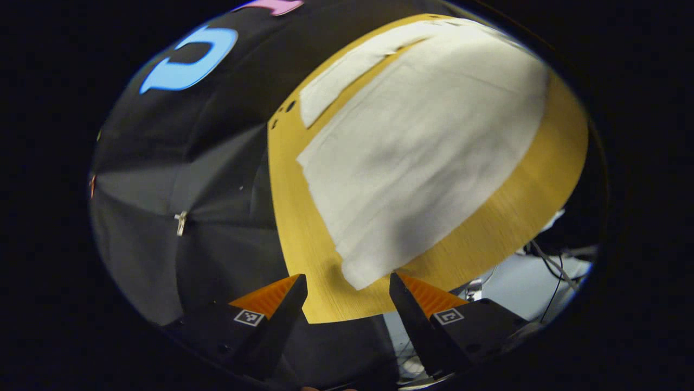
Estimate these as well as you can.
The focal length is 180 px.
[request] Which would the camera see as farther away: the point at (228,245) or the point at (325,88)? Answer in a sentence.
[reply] Of the point at (228,245) and the point at (325,88), the more remote from the camera is the point at (228,245).
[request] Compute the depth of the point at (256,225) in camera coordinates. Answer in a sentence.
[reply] From the lens, the point at (256,225) is about 670 mm away.
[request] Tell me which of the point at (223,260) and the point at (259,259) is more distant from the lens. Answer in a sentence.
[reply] Between the point at (223,260) and the point at (259,259), the one lying at greater depth is the point at (259,259).
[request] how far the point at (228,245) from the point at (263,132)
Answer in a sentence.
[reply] The point at (263,132) lies at a distance from the point at (228,245) of about 541 mm.
